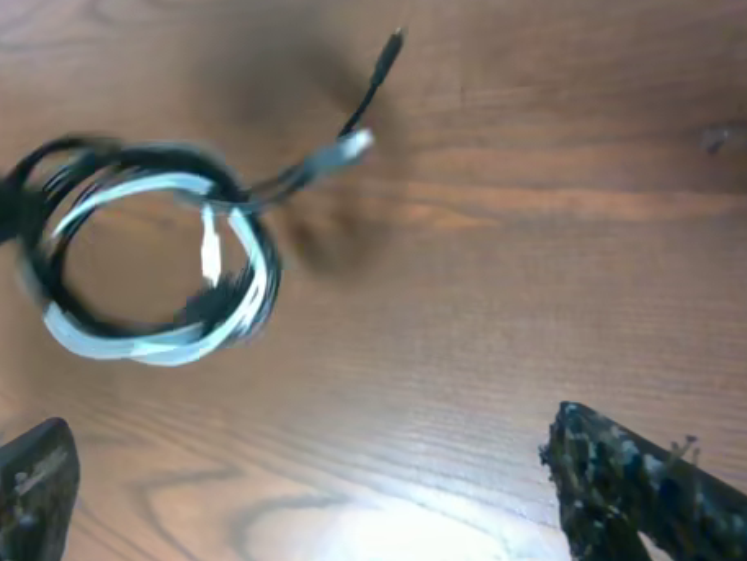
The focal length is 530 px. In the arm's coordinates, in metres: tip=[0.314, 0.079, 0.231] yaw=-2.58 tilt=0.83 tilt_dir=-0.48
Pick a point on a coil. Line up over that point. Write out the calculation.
Coil: at (154, 252)
Going straight down, the gripper lands at: (507, 432)
Gap right in the image ≈ -0.276 m
Gap up in the image ≈ 0.144 m
Image right, in the arm's axes = (cos(yaw), sin(yaw)) = (cos(-2.58), sin(-2.58)) = (-0.846, -0.533)
Image up, in the arm's axes = (-sin(yaw), cos(yaw)) = (0.533, -0.846)
Move = gap right × image right + gap up × image up = -0.276 × (-0.846, -0.533) + 0.144 × (0.533, -0.846) = (0.310, 0.025) m
Target = tip + move = (0.314, 0.079) + (0.310, 0.025) = (0.624, 0.104) m
Distance to move = √(0.310² + 0.025²) = 0.311 m
Already lined up (within 0.02 m)? 0.311 ≥ 0.02, so no
